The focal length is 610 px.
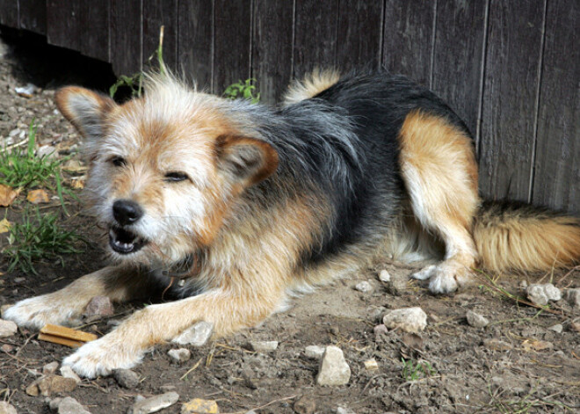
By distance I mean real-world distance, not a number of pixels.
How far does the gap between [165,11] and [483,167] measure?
10.7 ft

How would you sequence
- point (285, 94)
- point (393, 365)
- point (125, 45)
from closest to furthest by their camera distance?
point (393, 365)
point (285, 94)
point (125, 45)

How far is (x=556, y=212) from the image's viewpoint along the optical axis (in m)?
3.83

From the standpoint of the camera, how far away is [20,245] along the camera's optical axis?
3.88 m

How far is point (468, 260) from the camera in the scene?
3863mm

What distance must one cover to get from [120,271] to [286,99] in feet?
6.46

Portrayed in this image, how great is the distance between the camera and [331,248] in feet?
12.2

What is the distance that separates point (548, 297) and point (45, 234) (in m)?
3.05

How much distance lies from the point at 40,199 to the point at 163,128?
7.14 ft

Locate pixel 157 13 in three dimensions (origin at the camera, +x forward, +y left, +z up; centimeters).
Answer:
(575, 124, 181)

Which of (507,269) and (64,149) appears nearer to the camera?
(507,269)

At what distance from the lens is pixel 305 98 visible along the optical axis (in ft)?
15.1

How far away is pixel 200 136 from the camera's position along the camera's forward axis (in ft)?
9.62

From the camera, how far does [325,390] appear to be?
8.36 feet

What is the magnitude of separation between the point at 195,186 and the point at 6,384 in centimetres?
116

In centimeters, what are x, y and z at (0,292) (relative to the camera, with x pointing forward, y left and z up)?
(354, 167, -49)

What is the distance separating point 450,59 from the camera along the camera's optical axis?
422cm

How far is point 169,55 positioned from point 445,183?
10.1 feet

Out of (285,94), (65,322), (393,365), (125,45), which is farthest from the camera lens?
(125,45)

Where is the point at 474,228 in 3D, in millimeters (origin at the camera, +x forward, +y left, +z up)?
(4023, -1212, -138)

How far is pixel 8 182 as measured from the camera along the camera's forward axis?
462 cm

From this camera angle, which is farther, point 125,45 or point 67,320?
point 125,45

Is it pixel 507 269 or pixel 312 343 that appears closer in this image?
pixel 312 343
